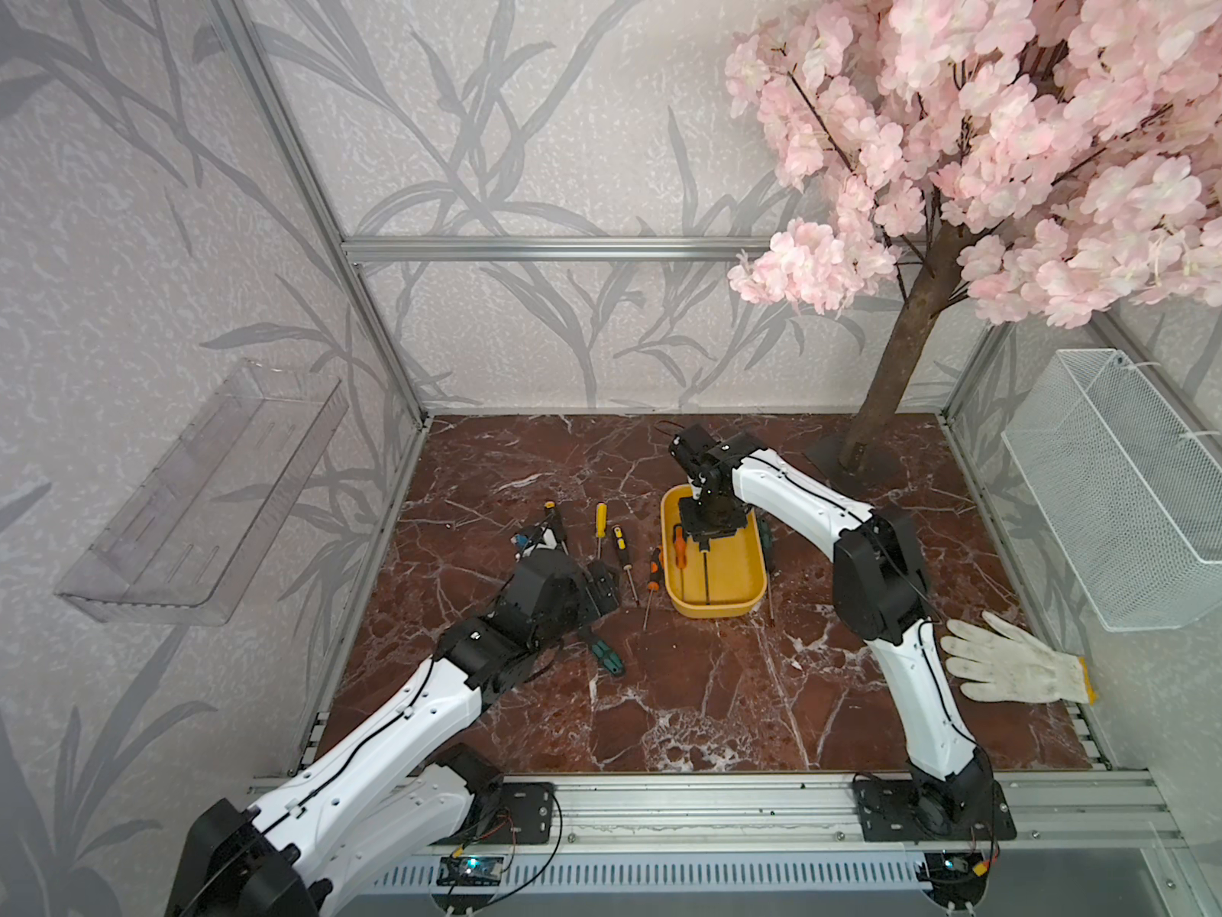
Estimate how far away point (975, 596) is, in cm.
95.3
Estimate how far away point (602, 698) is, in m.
0.85
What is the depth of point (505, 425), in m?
1.21
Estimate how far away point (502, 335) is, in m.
1.12
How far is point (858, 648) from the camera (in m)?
0.90
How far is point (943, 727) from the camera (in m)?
0.63
